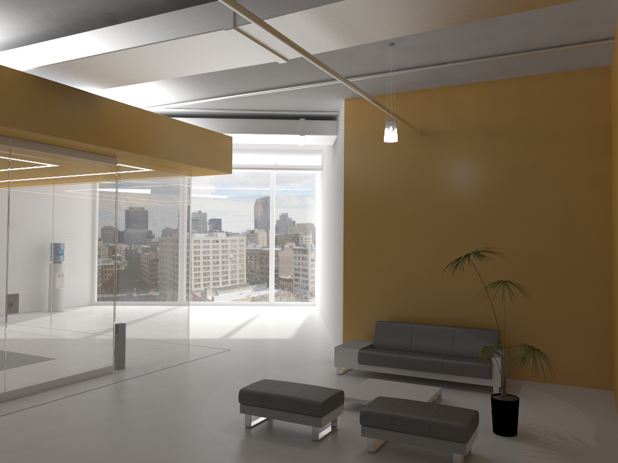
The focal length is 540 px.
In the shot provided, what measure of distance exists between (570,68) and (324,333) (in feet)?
23.3

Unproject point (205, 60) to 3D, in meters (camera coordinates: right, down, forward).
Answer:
(-1.16, -1.91, 5.98)

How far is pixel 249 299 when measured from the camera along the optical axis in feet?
56.3

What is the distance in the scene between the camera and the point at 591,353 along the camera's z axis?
746 cm

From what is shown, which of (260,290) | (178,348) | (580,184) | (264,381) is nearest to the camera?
(264,381)

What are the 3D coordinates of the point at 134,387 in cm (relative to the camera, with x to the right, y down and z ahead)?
(-238, 213, 728)

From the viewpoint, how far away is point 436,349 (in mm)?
7945

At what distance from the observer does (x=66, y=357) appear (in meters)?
7.41

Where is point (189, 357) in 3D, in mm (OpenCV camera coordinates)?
(-2057, 2182, 9236)

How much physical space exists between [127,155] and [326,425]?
16.0 feet

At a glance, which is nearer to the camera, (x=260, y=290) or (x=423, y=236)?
(x=423, y=236)

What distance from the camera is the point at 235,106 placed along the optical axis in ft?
32.2

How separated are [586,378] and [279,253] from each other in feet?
36.0

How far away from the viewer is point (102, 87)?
7.14m

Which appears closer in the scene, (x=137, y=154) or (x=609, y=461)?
(x=609, y=461)

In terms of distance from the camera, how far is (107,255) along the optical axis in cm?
804

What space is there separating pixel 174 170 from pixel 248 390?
4.87 meters

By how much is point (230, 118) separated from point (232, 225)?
7.18 m

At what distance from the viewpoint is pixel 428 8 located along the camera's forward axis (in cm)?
470

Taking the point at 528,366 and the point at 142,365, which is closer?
the point at 528,366

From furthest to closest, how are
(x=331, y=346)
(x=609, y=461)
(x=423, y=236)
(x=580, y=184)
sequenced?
(x=331, y=346) → (x=423, y=236) → (x=580, y=184) → (x=609, y=461)

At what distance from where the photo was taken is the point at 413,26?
5.08 m

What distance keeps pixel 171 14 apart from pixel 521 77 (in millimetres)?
5233
